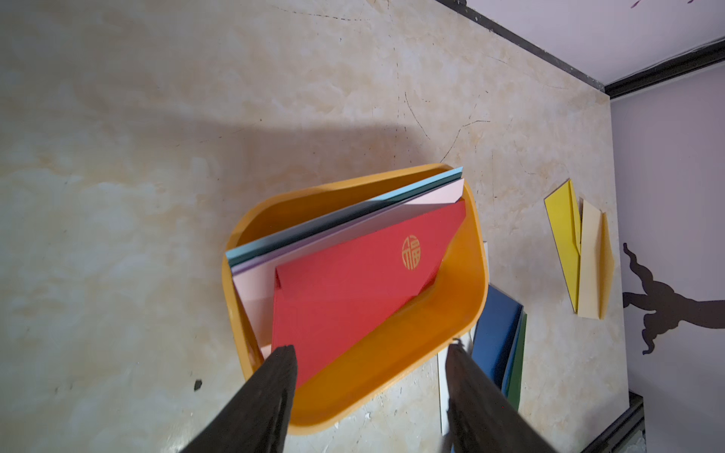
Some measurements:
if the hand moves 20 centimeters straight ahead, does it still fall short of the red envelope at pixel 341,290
No.
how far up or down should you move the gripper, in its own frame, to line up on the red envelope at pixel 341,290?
4.2 centimeters down.
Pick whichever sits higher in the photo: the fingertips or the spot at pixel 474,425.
The fingertips.
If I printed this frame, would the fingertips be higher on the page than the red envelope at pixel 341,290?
No.
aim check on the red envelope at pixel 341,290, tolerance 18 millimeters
No.
